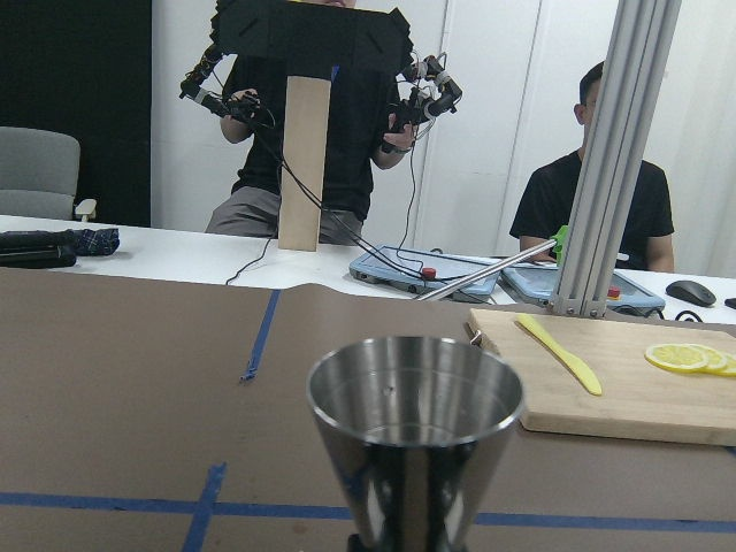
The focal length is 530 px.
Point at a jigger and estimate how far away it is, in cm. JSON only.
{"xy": [415, 413], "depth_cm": 20.3}
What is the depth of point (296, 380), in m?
0.472
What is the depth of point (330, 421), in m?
0.163
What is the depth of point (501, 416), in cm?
18.0
